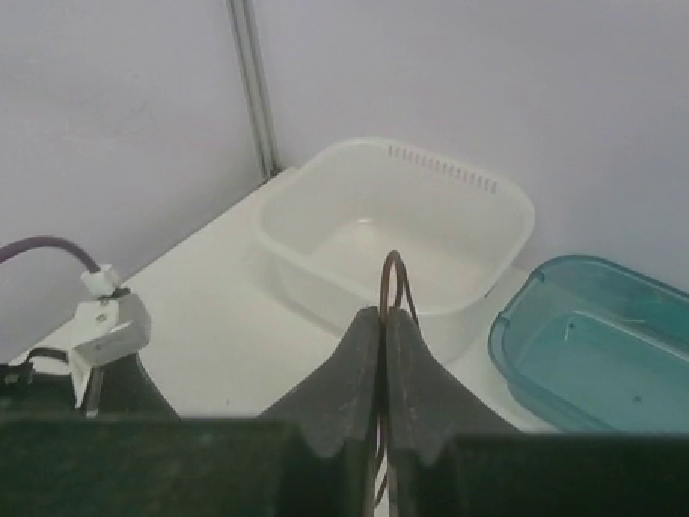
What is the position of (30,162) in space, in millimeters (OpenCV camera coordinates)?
(-417, -129, 810)

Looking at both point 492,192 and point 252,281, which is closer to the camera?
point 492,192

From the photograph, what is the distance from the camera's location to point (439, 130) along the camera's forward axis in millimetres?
840

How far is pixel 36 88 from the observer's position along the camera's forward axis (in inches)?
30.55

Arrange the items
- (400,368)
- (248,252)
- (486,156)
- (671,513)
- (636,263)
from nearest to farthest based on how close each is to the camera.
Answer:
(671,513), (400,368), (636,263), (486,156), (248,252)

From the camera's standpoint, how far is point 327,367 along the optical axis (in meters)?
0.104

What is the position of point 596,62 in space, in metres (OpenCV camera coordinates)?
(0.281, -0.219, 0.636)

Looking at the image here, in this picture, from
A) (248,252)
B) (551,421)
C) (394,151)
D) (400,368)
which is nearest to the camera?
(400,368)

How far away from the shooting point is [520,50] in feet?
2.251

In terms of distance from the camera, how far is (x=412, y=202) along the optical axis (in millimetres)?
918

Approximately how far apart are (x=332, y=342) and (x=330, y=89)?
1.322ft

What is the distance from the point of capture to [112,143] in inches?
35.04

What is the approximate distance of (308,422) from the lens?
7.9 cm

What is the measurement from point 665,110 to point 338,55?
1.542ft

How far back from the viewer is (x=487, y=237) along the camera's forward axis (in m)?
0.858

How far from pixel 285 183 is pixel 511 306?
14.20 inches

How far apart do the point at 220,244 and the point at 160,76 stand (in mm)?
275

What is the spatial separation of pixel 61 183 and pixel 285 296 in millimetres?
354

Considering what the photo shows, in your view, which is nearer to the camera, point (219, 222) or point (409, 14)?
point (409, 14)

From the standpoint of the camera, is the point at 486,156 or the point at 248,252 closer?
the point at 486,156

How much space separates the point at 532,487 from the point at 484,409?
0.055m

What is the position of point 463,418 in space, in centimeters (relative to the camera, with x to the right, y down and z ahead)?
(1.6, 2.2, 8.0)

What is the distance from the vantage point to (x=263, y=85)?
3.398ft
